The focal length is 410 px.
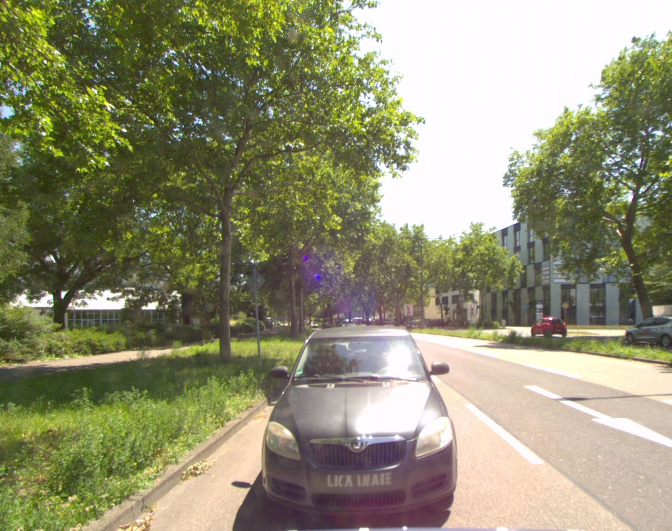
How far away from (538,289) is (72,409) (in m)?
67.4

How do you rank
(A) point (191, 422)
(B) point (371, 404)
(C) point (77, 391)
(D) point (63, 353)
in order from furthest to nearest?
(D) point (63, 353) → (C) point (77, 391) → (A) point (191, 422) → (B) point (371, 404)

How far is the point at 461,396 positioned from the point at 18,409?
833cm

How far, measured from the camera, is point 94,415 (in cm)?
655

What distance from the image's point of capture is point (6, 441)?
17.5ft

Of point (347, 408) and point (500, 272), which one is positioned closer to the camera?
point (347, 408)

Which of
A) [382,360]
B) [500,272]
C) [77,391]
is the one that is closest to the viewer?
[382,360]

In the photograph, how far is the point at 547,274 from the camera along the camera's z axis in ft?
201

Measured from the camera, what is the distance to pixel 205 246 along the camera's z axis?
17013 mm

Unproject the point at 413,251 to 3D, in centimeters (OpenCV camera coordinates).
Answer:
(1115, -177, 5731)

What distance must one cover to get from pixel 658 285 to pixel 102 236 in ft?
139

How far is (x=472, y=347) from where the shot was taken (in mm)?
22150

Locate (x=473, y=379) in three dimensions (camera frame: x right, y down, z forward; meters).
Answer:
(3.75, 3.07, 10.49)

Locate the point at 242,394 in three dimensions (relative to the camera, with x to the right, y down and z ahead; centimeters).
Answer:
(-171, 243, 751)

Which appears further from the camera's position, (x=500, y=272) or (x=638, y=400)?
(x=500, y=272)

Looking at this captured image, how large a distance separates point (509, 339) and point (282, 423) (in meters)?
23.6

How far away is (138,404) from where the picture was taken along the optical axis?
724 centimetres

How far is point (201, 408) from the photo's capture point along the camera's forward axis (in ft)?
21.0

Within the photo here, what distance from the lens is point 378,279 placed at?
64.0 meters

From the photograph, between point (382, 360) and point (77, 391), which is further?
point (77, 391)

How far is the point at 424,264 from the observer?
55737 millimetres

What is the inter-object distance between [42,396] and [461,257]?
185ft

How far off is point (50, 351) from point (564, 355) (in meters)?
21.1
